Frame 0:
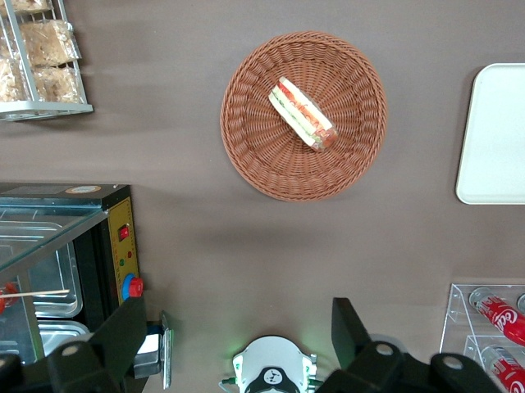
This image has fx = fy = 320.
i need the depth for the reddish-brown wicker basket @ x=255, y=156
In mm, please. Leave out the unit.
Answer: 623
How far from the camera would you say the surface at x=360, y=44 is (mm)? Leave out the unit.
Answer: 575
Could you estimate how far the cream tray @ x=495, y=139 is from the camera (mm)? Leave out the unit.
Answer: 612
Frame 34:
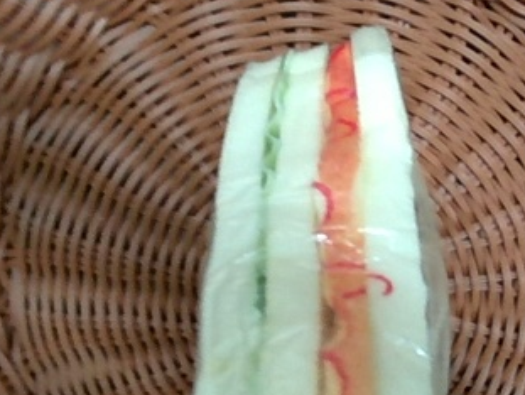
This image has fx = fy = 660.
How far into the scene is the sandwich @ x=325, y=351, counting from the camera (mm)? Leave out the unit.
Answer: 130
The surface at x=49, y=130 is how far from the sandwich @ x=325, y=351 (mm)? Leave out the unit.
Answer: 141
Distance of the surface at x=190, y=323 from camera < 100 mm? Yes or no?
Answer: No
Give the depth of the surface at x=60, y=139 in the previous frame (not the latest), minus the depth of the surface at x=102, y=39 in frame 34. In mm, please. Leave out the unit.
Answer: 415
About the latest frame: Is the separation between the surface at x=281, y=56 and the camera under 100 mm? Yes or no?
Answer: No
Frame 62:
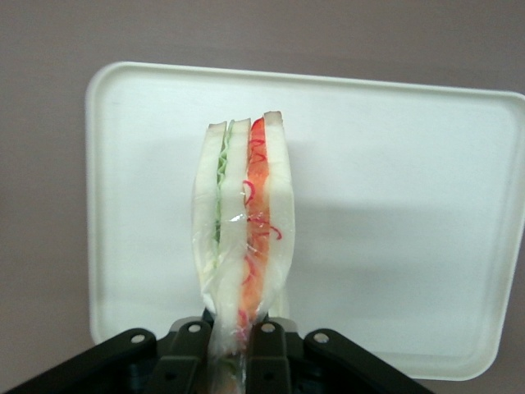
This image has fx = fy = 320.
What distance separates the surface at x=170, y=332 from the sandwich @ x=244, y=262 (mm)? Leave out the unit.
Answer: 38
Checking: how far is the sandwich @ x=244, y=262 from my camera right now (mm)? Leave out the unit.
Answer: 132
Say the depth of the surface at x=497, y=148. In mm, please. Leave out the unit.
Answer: 278
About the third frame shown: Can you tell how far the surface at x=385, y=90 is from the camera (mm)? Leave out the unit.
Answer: 270
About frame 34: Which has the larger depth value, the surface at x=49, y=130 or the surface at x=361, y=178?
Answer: surface at x=49, y=130
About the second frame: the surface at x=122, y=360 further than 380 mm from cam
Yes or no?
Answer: No
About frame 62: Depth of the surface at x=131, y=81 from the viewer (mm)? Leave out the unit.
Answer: 266
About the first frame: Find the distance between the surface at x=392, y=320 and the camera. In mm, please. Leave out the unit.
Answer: 729
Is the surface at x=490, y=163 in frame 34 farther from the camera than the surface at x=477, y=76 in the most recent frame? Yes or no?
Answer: No
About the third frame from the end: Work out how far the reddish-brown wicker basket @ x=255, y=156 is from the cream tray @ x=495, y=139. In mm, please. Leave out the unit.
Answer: 467
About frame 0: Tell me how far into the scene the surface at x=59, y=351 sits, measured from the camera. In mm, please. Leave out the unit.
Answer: 102
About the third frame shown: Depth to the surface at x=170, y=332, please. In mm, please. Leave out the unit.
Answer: 120
